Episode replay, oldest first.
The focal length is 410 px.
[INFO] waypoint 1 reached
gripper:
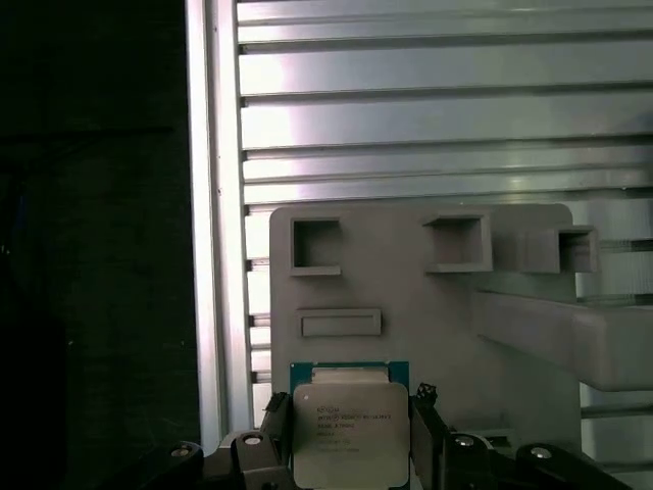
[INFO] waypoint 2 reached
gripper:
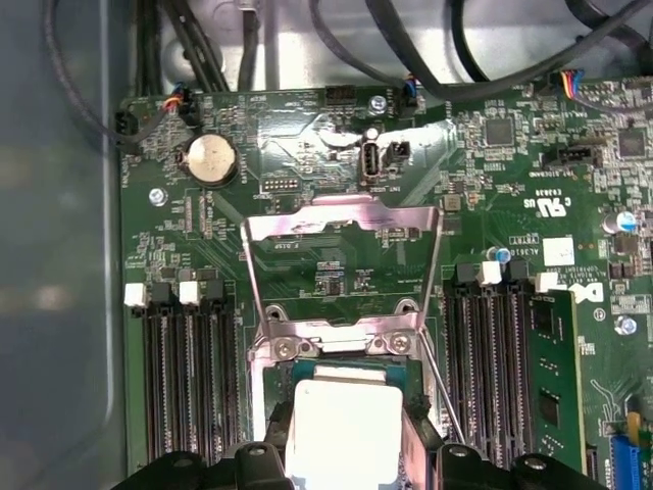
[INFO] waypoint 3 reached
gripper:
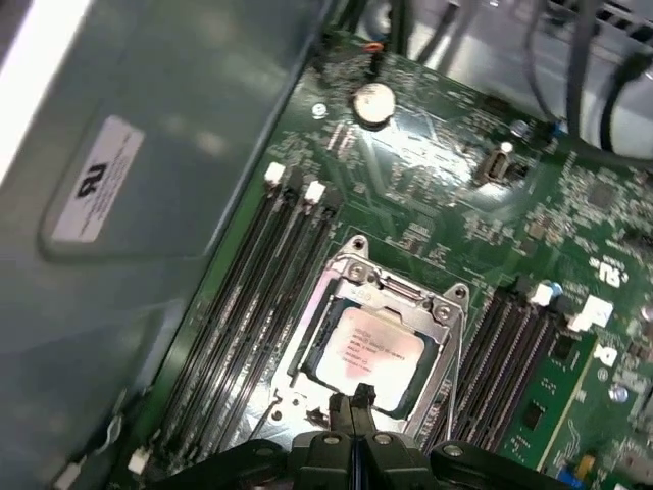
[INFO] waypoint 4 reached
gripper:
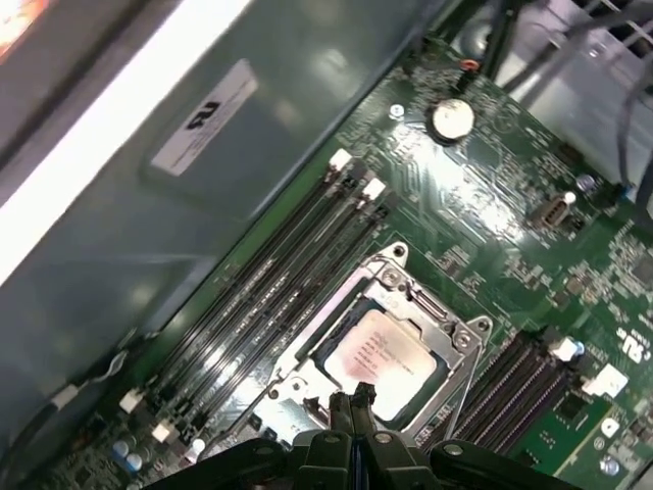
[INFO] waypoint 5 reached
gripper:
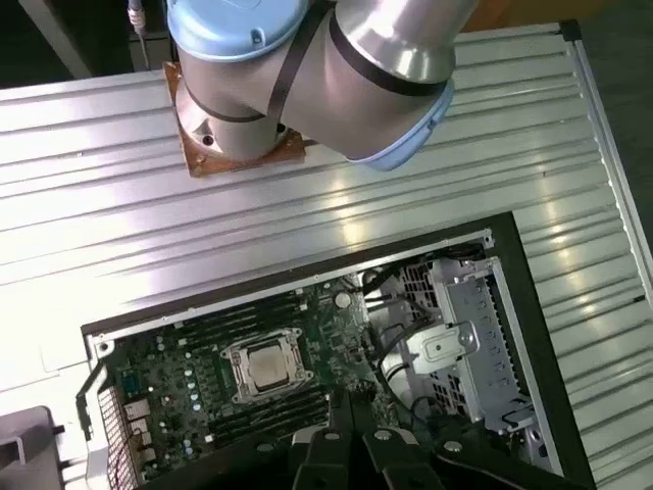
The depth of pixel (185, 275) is 34 centimeters.
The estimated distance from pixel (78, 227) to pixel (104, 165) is 6 centimeters.
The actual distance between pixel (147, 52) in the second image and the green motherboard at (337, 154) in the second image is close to 10 centimeters.
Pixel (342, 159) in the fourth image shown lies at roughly 19 centimeters from the camera.
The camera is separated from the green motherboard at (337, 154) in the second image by 17 centimeters.
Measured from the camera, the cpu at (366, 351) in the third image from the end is 20 centimeters away.
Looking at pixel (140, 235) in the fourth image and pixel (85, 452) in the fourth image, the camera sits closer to pixel (140, 235) in the fourth image.
